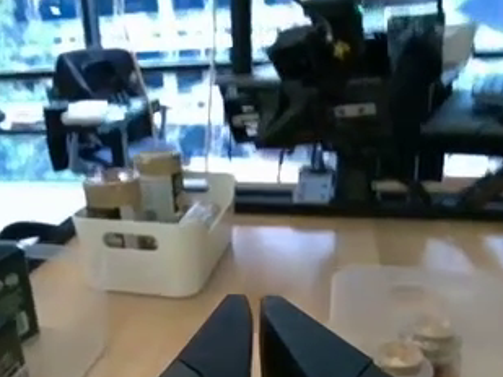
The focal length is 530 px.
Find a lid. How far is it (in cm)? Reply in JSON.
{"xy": [111, 189], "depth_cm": 51.1}
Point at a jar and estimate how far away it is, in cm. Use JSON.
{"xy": [401, 359], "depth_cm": 31.0}
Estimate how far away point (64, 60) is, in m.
3.09
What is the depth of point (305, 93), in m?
0.53
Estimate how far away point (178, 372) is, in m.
0.07
